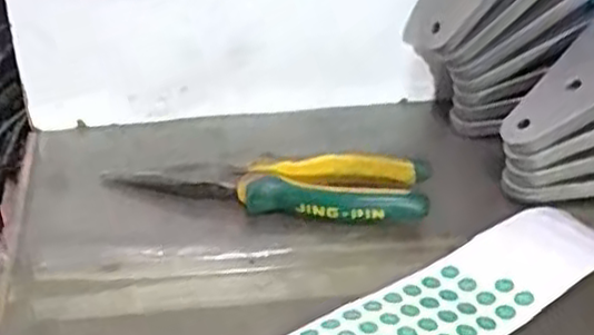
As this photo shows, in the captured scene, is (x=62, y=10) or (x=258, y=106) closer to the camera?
(x=62, y=10)

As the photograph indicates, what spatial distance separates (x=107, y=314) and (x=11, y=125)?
0.226 meters

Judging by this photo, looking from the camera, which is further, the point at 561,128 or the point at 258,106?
the point at 258,106

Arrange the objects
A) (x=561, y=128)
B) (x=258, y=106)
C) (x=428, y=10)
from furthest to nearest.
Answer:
(x=258, y=106)
(x=428, y=10)
(x=561, y=128)

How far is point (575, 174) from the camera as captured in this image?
46.9 centimetres

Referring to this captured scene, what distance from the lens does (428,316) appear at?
387 millimetres

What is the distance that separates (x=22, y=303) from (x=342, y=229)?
0.589 ft

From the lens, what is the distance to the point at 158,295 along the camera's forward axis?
1.292ft

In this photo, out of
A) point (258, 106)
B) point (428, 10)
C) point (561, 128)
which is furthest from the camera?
point (258, 106)

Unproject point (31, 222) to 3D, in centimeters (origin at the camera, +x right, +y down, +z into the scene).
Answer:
(-16.2, 3.3, 46.2)

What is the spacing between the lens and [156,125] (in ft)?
1.782

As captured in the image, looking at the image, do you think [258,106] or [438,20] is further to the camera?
[258,106]

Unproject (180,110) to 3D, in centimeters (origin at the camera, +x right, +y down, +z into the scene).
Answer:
(-8.4, -4.1, 55.1)

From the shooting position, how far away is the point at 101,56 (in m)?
0.558

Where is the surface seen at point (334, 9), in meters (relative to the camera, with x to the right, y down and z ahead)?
(0.030, -0.129, 0.630)

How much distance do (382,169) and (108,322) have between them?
18.5cm

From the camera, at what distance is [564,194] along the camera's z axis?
1.563 ft

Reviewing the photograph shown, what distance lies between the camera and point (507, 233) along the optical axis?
1.446 feet

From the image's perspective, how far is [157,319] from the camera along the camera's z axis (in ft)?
1.255

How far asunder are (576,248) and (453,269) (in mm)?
72

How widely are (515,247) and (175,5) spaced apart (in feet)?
0.857

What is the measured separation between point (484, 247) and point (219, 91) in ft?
0.779

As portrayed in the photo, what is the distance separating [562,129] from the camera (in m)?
0.453
